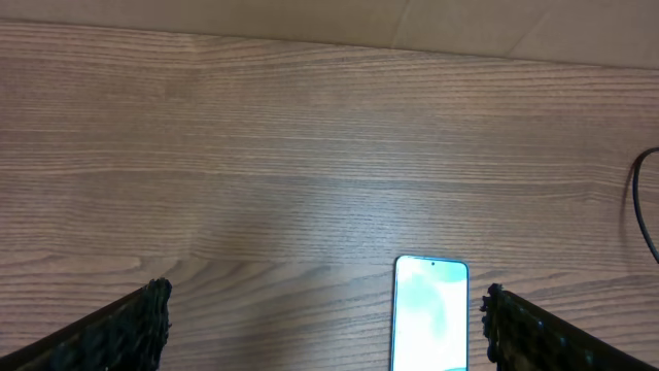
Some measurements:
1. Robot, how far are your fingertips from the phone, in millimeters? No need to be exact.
270 mm
